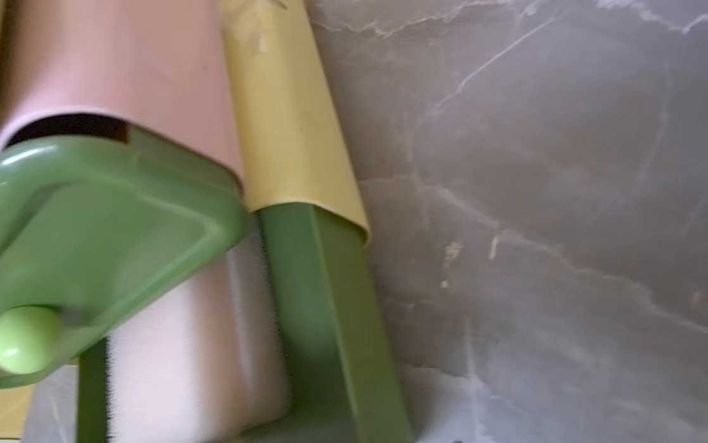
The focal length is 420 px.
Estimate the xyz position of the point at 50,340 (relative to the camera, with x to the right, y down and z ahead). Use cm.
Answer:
(-11.3, 4.2, 14.1)

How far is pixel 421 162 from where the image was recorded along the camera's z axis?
205 millimetres

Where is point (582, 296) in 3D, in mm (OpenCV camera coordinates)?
(74, 24, 157)

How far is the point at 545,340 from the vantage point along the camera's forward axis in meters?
0.159

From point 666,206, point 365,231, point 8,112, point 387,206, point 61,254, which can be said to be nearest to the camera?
point 8,112

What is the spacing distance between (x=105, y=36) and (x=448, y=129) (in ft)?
0.473

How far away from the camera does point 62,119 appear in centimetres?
9.1

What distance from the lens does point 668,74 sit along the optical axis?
16.2cm

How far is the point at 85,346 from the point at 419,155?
0.173m

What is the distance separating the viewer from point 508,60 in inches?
7.65

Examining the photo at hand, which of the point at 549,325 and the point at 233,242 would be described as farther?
the point at 549,325

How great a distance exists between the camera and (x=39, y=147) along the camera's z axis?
88mm

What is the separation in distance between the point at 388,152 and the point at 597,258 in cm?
9.7

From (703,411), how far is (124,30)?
0.613 ft

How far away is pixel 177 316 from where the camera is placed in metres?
0.173

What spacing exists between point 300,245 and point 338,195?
2.3 centimetres

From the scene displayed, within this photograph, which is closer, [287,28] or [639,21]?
[639,21]

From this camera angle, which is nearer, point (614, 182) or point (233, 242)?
point (233, 242)

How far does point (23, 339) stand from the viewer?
134 millimetres

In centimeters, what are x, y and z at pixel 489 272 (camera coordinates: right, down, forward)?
(5.0, 1.9, 17.5)

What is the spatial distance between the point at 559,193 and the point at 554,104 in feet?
0.110

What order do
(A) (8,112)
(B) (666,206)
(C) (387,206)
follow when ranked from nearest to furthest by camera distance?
(A) (8,112)
(B) (666,206)
(C) (387,206)

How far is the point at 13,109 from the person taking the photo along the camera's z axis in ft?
0.289
